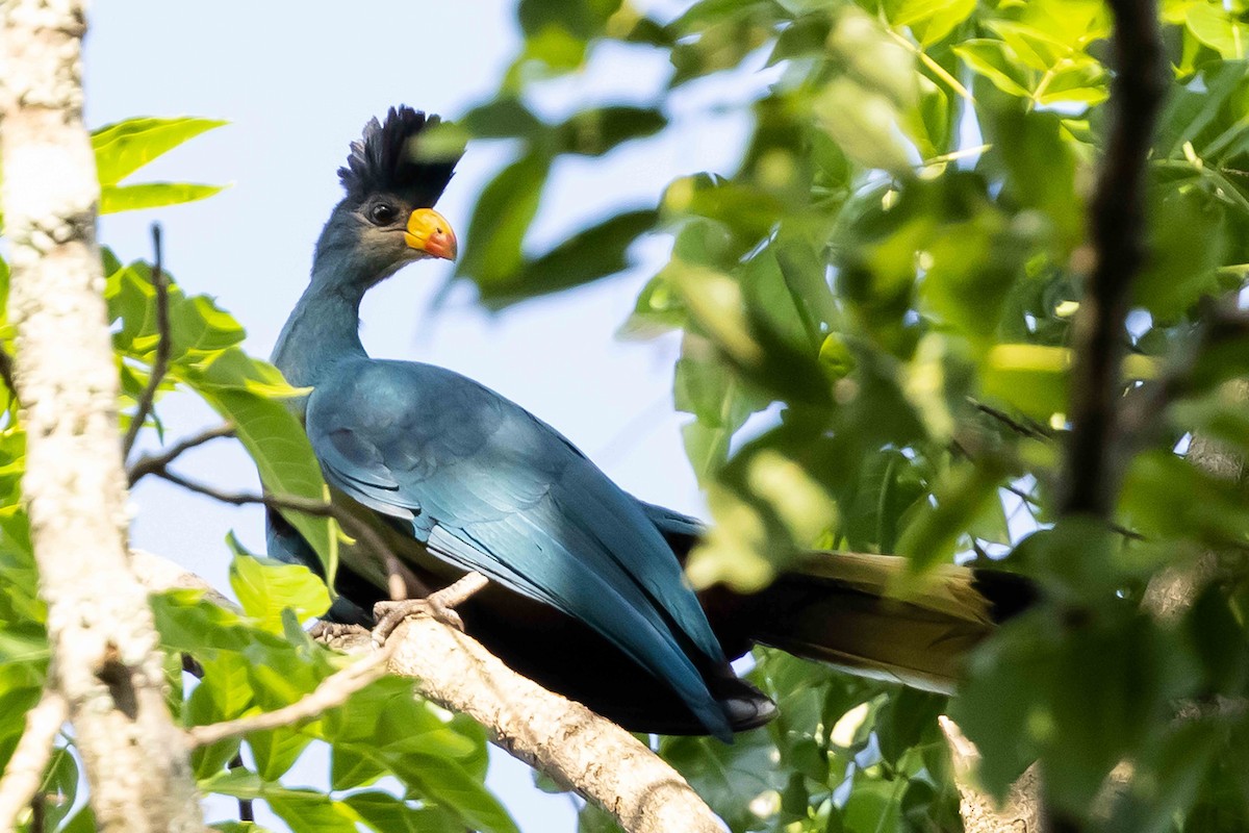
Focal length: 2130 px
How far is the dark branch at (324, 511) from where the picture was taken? about 4.9 ft
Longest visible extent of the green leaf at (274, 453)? about 0.6 ft
